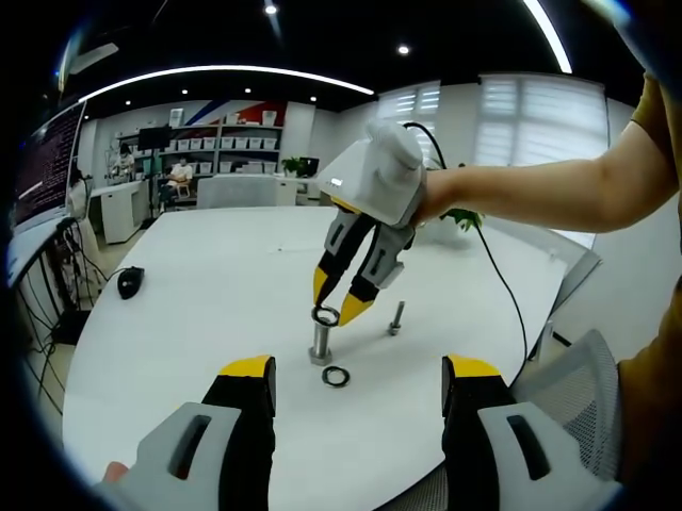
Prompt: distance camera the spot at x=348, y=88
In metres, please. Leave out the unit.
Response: 4.06

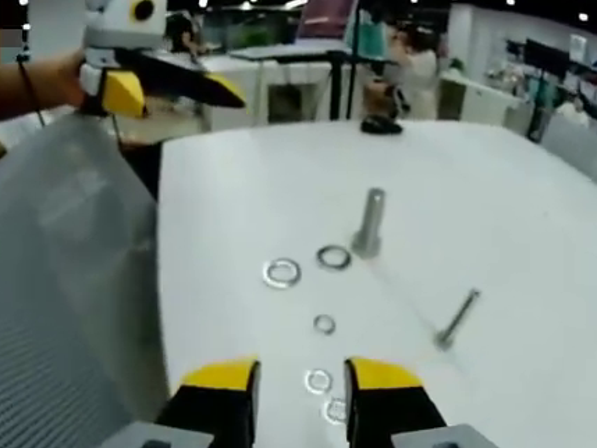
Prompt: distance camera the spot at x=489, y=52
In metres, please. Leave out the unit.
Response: 3.88

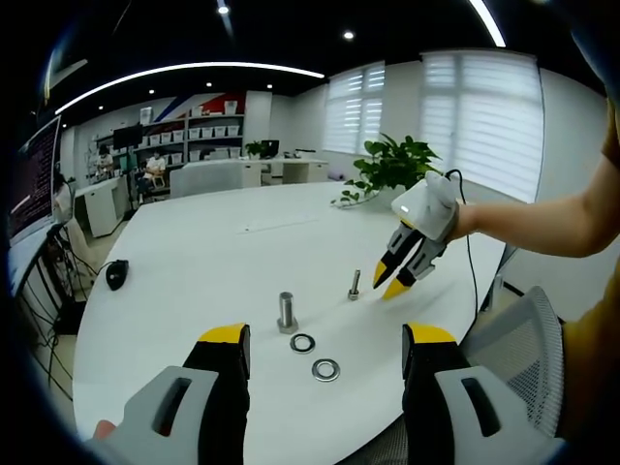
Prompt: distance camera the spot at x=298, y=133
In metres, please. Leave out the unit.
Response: 5.07

